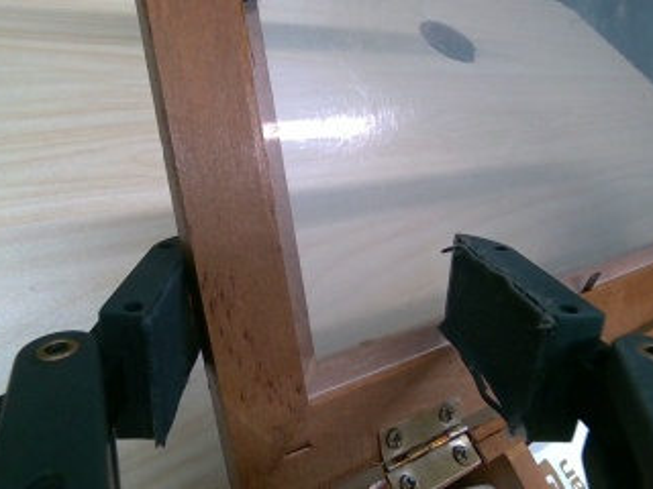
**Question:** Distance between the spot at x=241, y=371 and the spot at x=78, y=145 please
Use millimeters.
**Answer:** 137 mm

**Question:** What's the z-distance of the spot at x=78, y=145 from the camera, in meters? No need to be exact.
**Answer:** 0.17 m

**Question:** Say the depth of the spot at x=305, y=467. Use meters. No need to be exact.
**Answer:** 0.08 m

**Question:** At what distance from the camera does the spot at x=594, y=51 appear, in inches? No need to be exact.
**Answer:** 18 in

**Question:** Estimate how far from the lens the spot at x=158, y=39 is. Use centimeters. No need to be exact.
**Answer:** 7 cm

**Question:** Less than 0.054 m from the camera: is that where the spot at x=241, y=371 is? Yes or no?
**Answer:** No

